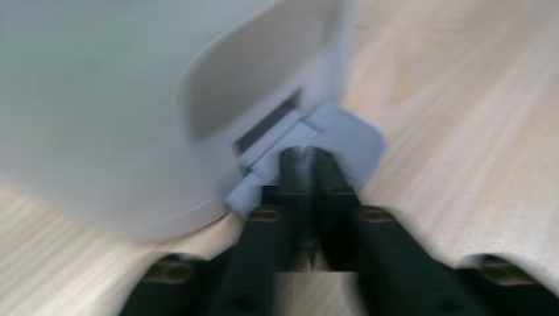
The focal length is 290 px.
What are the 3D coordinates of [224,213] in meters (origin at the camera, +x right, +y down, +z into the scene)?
(-0.022, 0.022, 0.113)

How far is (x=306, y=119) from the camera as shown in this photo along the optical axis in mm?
135

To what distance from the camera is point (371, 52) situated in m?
0.181

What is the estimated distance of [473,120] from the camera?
140mm

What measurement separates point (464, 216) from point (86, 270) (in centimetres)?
15.4

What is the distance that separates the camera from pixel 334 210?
0.242ft

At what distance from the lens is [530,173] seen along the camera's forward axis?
0.396 feet

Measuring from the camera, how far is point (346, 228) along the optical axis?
0.234ft

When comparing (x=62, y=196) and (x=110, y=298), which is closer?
(x=62, y=196)

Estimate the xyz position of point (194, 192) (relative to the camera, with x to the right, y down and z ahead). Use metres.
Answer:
(-0.027, 0.011, 0.092)

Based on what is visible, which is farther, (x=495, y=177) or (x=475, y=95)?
(x=475, y=95)

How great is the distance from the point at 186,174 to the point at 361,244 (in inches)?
2.29

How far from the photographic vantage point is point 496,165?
0.408ft

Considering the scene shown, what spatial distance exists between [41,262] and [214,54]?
120 millimetres

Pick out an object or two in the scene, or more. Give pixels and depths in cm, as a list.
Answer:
- grey pedal (346,132): 12.9 cm

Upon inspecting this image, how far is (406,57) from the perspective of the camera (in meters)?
0.174

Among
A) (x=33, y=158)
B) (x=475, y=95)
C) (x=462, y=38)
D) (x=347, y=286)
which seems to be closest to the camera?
(x=33, y=158)
